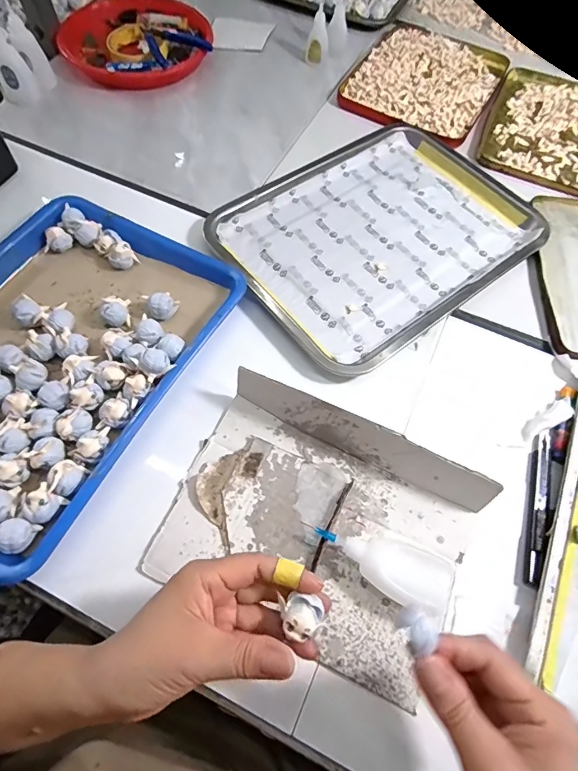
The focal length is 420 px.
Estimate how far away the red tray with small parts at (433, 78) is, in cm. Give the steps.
Opposite edges: (360, 61), (488, 103)
Physical span ≈ 20.1 cm
Span in the image = √((488 − 360)² + (103 − 61)²) = 135 px
Depth = focal length × physical span ÷ span in the image = 420 × 20.1 ÷ 135 = 62.5 cm
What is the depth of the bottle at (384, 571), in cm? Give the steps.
Opposite edges: (315, 528), (449, 601)
Physical span ≈ 11.8 cm
Span in the image = √((449 − 315)² + (601 − 528)²) = 153 px
Depth = focal length × physical span ÷ span in the image = 420 × 11.8 ÷ 153 = 32.4 cm
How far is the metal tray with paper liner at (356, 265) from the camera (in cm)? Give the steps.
Opposite edges: (268, 310), (473, 163)
Physical span ≈ 29.1 cm
Span in the image = √((473 − 268)² + (310 − 163)²) = 252 px
Depth = focal length × physical span ÷ span in the image = 420 × 29.1 ÷ 252 = 48.5 cm
